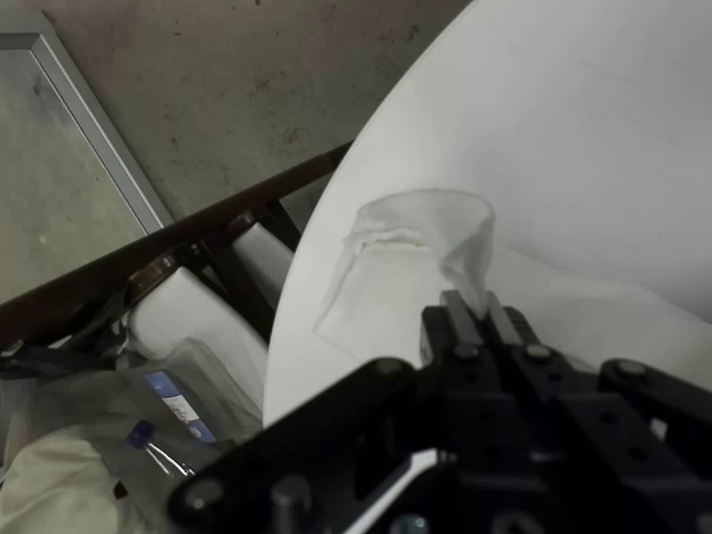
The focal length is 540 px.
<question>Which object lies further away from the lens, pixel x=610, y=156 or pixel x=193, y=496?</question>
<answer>pixel x=610, y=156</answer>
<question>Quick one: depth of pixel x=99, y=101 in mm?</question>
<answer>1444 mm</answer>
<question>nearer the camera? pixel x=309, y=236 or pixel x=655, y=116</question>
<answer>pixel x=655, y=116</answer>
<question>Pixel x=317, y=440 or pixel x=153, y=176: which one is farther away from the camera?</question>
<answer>pixel x=153, y=176</answer>
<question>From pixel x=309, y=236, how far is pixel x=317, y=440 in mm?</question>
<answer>269 mm</answer>
